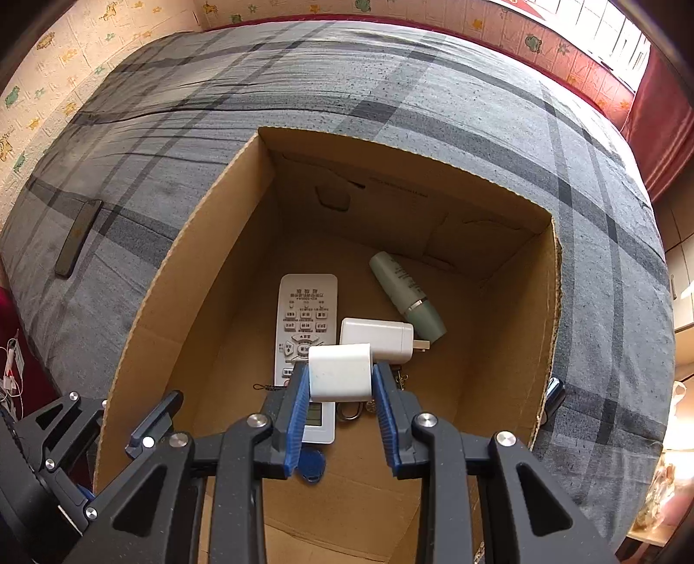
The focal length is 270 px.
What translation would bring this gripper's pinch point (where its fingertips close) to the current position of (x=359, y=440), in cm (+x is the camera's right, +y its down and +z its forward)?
(1.3, 7.5, 6.3)

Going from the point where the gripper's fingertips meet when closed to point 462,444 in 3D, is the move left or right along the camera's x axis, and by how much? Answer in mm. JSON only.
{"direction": "right", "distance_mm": 35}

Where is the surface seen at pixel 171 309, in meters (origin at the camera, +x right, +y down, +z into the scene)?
(-0.101, 0.005, 0.135)

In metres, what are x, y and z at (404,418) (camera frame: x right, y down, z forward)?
(0.020, 0.038, 0.079)

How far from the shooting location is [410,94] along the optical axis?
329 mm

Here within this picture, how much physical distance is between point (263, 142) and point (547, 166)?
15.78 inches

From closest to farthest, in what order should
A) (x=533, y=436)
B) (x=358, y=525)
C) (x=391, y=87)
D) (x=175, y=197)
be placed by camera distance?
(x=533, y=436), (x=358, y=525), (x=175, y=197), (x=391, y=87)

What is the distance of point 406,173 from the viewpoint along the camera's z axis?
15.5 cm

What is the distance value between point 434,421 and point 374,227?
0.577 ft

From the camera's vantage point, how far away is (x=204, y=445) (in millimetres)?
69

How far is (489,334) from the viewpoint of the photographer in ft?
0.62

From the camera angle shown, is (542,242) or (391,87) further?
(391,87)

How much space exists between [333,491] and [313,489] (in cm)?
1.7

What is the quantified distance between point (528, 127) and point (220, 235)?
0.51 metres

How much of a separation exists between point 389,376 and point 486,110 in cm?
47.5

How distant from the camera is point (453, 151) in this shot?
0.936ft

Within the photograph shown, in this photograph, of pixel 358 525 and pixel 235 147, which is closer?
pixel 358 525

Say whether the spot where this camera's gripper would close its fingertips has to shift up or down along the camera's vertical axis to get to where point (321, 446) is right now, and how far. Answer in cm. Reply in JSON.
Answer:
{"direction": "down", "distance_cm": 8.0}

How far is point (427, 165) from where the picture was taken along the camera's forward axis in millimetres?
143

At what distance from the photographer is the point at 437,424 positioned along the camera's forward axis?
2.96 inches

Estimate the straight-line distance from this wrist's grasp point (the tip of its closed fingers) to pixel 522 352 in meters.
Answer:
0.11

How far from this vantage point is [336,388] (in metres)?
0.12

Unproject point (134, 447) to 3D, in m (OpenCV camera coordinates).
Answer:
(-0.120, 0.085, 0.101)

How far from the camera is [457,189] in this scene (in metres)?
0.15

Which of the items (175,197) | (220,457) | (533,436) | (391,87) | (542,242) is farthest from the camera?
(391,87)

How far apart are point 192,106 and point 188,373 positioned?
0.52 meters

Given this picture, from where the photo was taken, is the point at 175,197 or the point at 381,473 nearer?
the point at 381,473
